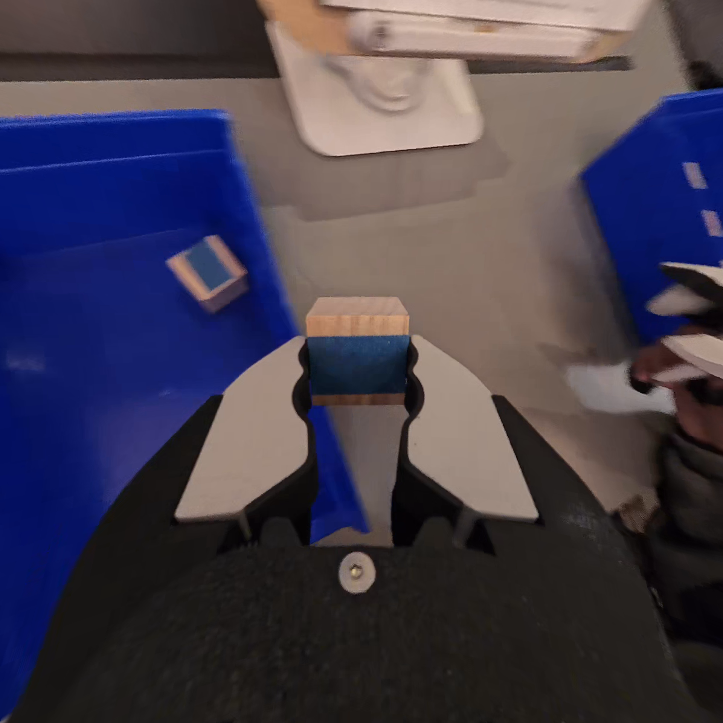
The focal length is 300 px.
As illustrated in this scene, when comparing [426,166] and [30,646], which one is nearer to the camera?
[30,646]

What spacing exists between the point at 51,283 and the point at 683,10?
3.382m

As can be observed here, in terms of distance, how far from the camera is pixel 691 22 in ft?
5.997

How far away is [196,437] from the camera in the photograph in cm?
7.8

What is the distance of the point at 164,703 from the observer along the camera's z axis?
1.47 inches

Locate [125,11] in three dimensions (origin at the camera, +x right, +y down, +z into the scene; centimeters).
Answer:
(-21.7, -32.1, 27.8)

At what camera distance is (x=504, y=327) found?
0.357 metres

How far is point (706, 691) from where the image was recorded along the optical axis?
0.299 m

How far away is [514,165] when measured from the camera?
0.389 metres

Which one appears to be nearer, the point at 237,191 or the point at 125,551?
the point at 125,551

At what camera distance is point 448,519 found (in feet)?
0.214

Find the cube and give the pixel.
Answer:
(358,352)

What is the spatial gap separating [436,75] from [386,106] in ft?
0.309

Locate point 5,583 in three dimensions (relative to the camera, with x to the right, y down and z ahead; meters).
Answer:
(-0.210, 0.131, 0.179)

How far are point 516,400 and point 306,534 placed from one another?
10.44 inches

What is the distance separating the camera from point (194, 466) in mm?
71

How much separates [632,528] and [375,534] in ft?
1.414

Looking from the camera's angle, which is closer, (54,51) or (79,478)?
(79,478)
